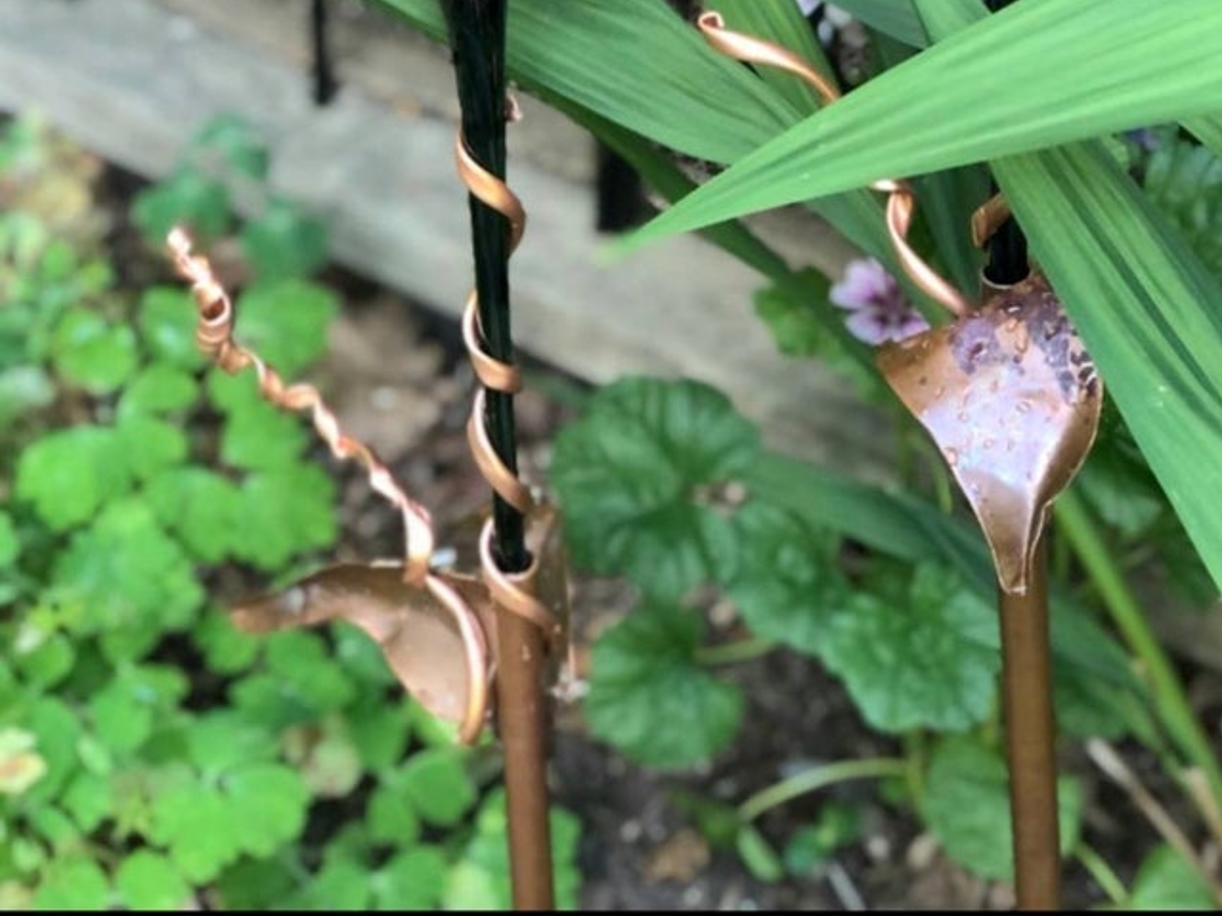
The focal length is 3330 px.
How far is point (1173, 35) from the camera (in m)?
0.90
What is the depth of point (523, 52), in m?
1.03
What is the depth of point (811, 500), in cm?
134.9
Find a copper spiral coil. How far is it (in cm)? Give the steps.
Position in the image: (477, 417)
Endpoints: (461, 134), (519, 616)
Size in the image = √((519 − 461)² + (616 − 134)²) = 485 px
Actual size ≈ 15.9 cm
Distance = focal length × actual size ÷ size in the image = 3330 × 15.9 ÷ 485 = 109.2 cm
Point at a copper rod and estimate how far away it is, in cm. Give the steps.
Position in the image: (1031, 739)
Endpoints: (1035, 547), (1035, 907)
Size in the image = 907 − 547 = 360 px
Actual size ≈ 11.8 cm
Distance = focal length × actual size ÷ size in the image = 3330 × 11.8 ÷ 360 = 109.2 cm
